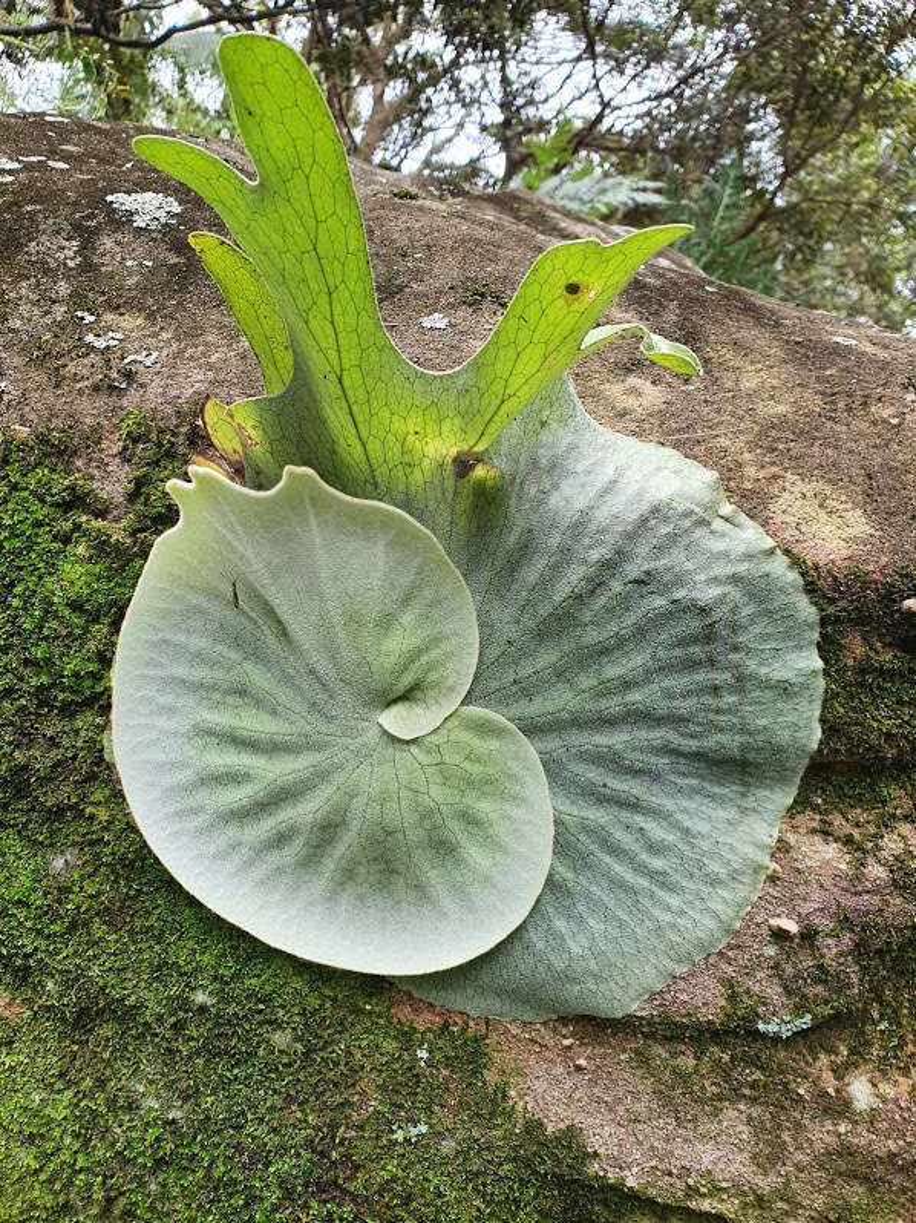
farther of the spot at (794, 465) and the white lichen on rock at pixel (146, 209) = The white lichen on rock at pixel (146, 209)
true distance the white lichen on rock at pixel (146, 209) to the spot at (780, 1015) = 459 mm
Euclidean the spot at (794, 465)–the spot at (63, 670) = 294 mm
camera-to-spot at (728, 633) distance = 368 mm
